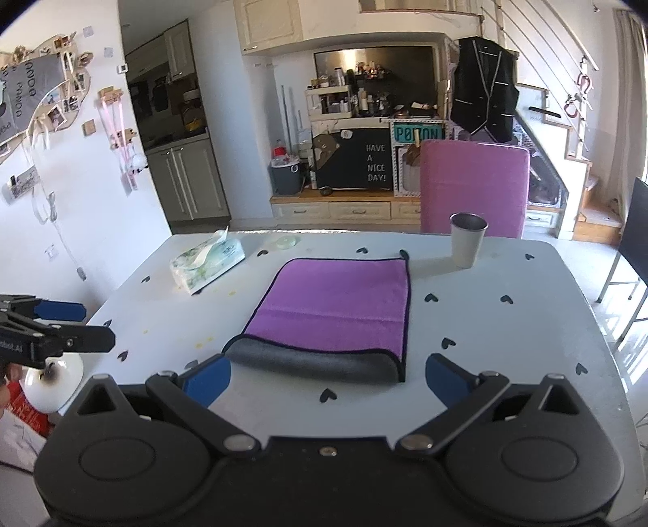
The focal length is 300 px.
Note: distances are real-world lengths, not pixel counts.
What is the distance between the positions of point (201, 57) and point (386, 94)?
146.3 centimetres

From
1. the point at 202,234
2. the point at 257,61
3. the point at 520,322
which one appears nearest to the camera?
the point at 520,322

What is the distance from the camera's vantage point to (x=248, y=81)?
183.8cm

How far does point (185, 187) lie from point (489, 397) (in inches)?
117.22

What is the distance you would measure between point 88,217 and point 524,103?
2.524 m

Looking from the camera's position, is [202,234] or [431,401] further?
[202,234]

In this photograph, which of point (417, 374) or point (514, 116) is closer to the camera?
point (417, 374)

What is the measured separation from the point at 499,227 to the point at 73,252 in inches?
93.97

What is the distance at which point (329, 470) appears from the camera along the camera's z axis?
4.9cm

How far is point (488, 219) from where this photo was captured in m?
1.804

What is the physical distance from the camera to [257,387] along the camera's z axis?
444 mm

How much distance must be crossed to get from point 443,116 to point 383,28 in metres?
0.740

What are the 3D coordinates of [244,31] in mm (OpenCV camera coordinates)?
(-610, -1773, 1530)

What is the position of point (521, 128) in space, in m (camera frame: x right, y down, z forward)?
(1.301, -1.043, 1.556)

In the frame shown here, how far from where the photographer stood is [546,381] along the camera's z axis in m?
0.072

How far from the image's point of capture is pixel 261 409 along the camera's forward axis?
41.0cm

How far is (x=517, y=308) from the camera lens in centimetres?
50.0

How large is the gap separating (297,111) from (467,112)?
1459mm

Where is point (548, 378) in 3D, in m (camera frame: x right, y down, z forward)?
(0.069, 0.031, 0.073)

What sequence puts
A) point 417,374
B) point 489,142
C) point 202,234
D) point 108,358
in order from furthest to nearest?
point 489,142, point 202,234, point 108,358, point 417,374

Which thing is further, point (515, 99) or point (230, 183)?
point (230, 183)

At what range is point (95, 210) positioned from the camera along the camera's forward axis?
0.949m

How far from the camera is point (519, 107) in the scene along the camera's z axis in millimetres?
1465
